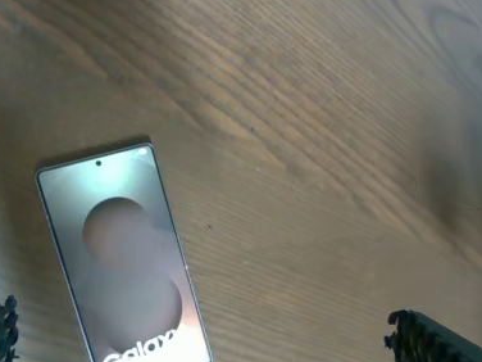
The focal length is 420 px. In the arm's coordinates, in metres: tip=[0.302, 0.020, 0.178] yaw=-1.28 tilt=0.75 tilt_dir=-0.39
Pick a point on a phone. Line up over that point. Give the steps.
Phone: pixel (103, 190)
Going straight down, the gripper lands at: (57, 266)
Offset right in the picture ~ 0.024 m
Offset up in the picture ~ 0.047 m
Picture right, in the arm's axes = (cos(yaw), sin(yaw)) = (cos(-1.28), sin(-1.28)) = (0.287, -0.958)
Picture up, in the arm's axes = (-sin(yaw), cos(yaw)) = (0.958, 0.287)
Move = offset right * picture right + offset up * picture up = 0.024 * (0.287, -0.958) + 0.047 * (0.958, 0.287) = (0.052, -0.010) m
Goal = tip + move = (0.302, 0.020) + (0.052, -0.010) = (0.354, 0.010) m
Distance to move = sqrt(0.052**2 + (-0.010)**2) = 0.053 m
Already lined up (within 0.02 m)? 0.053 >= 0.02, so no
